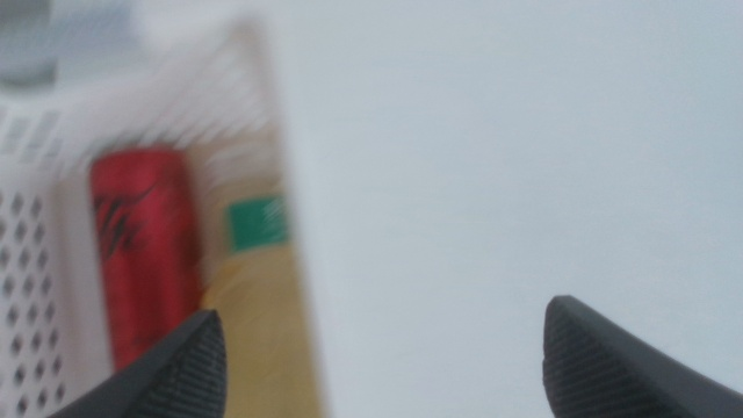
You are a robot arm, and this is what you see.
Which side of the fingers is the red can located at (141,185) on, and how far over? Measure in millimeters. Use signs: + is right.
-126

